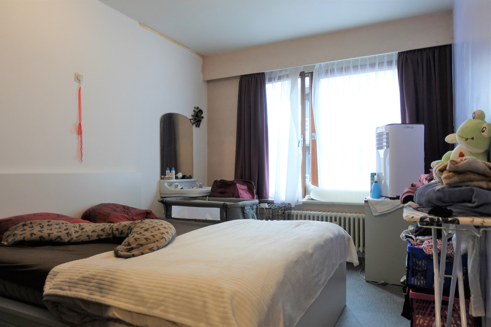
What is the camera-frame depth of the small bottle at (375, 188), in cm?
318.8
